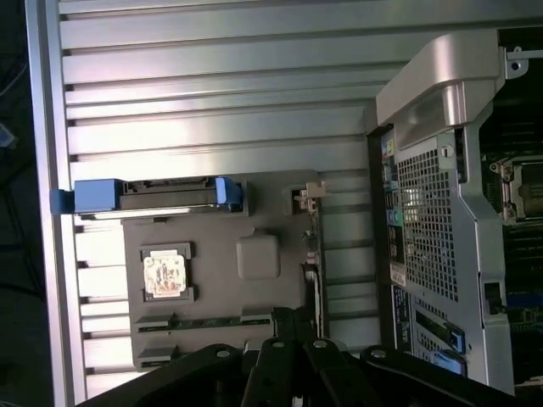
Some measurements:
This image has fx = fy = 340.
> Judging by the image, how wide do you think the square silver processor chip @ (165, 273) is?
Something like 43 mm.
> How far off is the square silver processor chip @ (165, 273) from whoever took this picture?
I'd say 349 mm.
